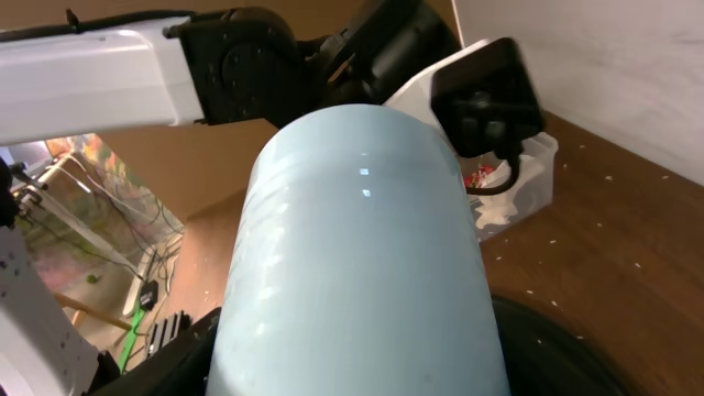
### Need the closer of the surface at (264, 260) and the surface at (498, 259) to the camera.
the surface at (264, 260)

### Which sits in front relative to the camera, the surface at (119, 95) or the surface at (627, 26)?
the surface at (119, 95)

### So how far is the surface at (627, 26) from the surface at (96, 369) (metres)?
0.726 m

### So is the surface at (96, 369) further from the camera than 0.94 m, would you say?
nope

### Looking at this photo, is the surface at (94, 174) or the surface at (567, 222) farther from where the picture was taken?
the surface at (94, 174)

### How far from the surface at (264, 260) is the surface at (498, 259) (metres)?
0.453 m

